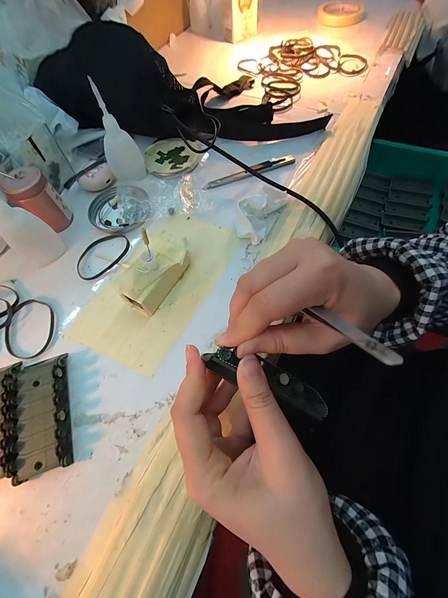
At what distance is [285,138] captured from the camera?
1.259ft

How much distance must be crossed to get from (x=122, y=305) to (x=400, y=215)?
64.8 cm

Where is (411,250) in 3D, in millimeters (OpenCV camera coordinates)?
(140, -36, 187)

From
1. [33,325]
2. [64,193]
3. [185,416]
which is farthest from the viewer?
[64,193]

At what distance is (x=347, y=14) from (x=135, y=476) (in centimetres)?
95.9

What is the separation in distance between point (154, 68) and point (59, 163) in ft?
0.62

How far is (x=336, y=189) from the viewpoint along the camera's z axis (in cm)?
32.7

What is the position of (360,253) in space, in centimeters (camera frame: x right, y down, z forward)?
(12.0, -4.0, 22.0)

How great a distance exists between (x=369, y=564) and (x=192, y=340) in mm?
193

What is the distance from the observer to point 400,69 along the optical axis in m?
0.48

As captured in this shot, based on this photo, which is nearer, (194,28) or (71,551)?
(71,551)

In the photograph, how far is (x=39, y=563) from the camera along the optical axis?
18.1 centimetres

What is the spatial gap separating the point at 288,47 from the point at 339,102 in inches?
8.05

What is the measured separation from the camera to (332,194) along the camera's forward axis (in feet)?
1.06

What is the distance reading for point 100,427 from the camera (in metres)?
0.22

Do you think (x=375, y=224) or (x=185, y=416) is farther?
(x=375, y=224)

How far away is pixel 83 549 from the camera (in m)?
0.18

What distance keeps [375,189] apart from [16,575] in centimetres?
83.2

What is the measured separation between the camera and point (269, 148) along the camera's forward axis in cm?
36.9

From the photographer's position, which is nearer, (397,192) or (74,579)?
(74,579)

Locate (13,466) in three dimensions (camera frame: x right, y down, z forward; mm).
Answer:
(-166, 132, 198)

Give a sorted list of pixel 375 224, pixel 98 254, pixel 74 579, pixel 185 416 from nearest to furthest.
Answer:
pixel 185 416 → pixel 74 579 → pixel 98 254 → pixel 375 224

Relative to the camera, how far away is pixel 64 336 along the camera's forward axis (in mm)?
259
